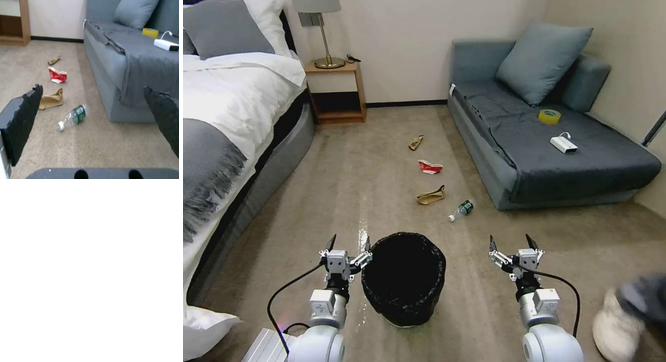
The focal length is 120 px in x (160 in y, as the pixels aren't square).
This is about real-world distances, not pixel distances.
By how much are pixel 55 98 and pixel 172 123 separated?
0.693m

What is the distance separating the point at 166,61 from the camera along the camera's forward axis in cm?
55.9

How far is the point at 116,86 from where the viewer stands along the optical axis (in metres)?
0.605

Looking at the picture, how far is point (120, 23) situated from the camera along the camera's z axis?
1.535m

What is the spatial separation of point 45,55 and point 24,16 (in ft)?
1.868

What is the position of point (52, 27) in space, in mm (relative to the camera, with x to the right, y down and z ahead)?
(-570, -713, 1827)

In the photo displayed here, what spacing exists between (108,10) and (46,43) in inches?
37.80

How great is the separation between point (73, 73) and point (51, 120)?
0.521 metres

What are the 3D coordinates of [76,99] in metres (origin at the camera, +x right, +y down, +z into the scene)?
(-0.091, 0.051, 0.835)

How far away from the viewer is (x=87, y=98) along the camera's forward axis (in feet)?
2.809

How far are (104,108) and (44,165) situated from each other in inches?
17.61

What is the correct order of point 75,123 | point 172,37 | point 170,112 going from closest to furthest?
point 170,112, point 75,123, point 172,37

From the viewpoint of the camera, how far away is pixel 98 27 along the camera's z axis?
3.388ft

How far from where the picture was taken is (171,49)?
681 mm

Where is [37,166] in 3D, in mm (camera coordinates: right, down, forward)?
(-206, 230, 469)

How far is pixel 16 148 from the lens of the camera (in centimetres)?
7.3

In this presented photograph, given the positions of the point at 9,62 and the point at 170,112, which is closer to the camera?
the point at 170,112

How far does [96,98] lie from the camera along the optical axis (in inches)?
34.29

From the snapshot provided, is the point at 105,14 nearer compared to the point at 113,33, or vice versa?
the point at 113,33

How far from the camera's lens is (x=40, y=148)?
52.8 centimetres

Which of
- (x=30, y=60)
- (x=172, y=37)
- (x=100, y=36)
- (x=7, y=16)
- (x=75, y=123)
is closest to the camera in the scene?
(x=75, y=123)

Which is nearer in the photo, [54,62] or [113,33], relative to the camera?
[113,33]

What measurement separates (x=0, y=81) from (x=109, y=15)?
4.837ft
